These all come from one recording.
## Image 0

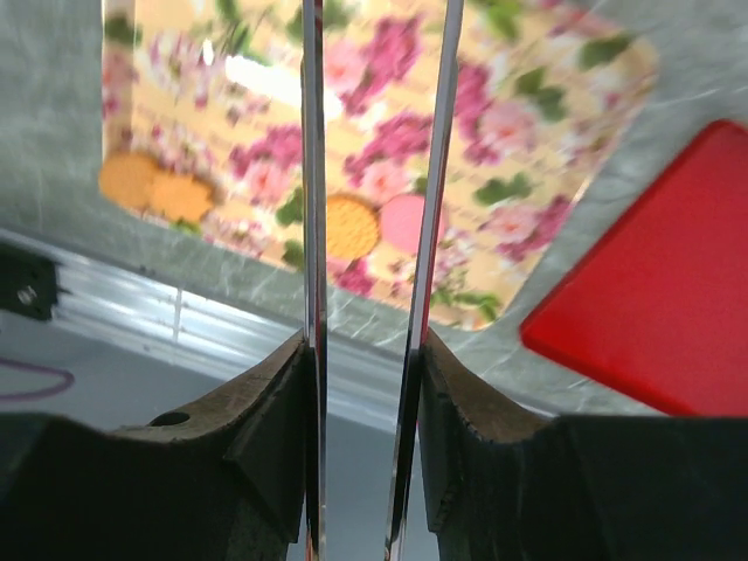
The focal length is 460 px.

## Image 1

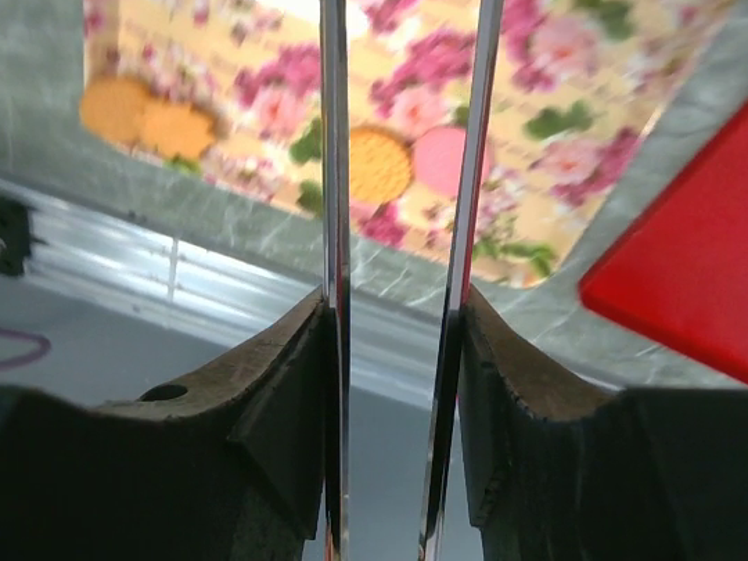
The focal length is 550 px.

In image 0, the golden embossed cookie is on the left.
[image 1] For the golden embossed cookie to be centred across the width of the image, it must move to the right.
